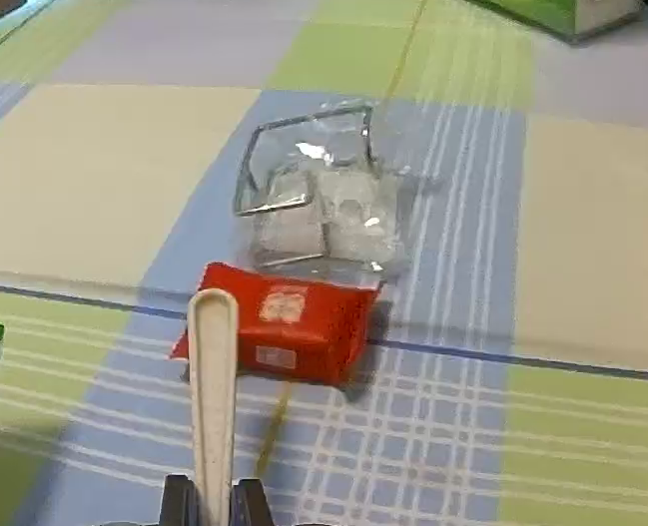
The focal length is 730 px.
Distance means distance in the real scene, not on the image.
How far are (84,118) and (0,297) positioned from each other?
0.144 metres

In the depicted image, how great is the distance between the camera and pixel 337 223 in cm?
30.5

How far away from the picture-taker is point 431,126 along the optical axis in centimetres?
37.7

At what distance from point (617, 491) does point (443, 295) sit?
0.332 ft

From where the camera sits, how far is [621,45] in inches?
17.71

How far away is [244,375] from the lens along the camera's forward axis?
25.7cm

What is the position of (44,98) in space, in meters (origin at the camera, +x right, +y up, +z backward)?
(-0.164, 0.101, -0.419)

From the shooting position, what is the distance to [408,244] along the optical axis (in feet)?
1.010

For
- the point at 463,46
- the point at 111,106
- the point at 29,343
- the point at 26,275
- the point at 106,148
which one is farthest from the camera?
the point at 463,46

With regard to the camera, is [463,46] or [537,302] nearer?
[537,302]

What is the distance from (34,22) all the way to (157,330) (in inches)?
13.89

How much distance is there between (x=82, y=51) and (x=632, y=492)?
415 mm

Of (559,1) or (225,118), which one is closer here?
(225,118)

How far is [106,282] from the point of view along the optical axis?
29.5cm

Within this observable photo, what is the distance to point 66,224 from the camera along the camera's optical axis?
32.5cm

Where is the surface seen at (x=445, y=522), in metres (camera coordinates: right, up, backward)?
(0.038, -0.076, -0.212)

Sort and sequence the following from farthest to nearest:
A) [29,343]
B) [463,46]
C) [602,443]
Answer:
[463,46] → [29,343] → [602,443]

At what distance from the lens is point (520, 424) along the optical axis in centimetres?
23.8

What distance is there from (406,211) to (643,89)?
19.4 cm

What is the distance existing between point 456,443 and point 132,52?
33.8 centimetres

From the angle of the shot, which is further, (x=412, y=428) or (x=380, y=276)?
(x=380, y=276)

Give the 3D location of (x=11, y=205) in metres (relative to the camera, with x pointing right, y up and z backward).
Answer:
(-0.150, 0.030, -0.340)

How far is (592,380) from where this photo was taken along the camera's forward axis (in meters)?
0.251
